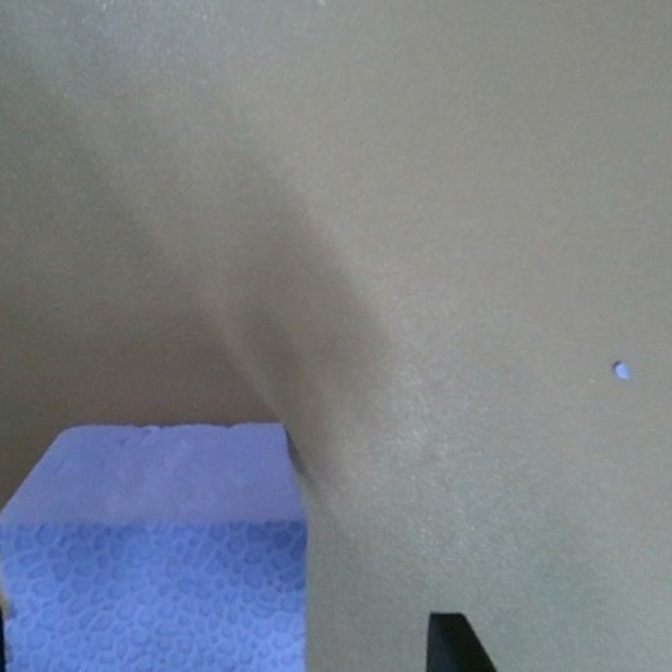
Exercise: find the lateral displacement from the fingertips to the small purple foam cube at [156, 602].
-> 0.4 inches to the left.
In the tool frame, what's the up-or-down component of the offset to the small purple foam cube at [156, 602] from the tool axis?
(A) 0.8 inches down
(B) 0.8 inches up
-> (B)
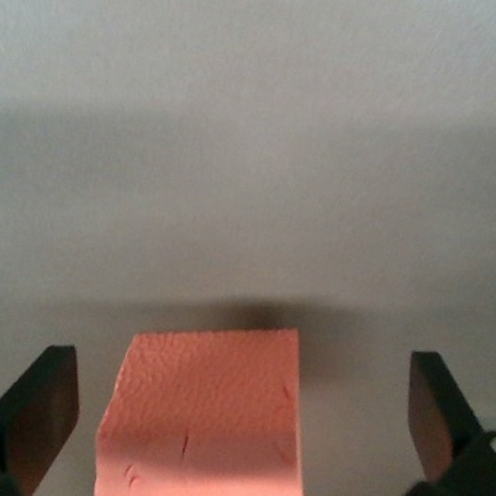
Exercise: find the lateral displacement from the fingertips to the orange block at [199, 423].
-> 0.4 inches to the left.
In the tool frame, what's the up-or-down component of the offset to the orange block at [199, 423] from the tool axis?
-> 0.2 inches down.
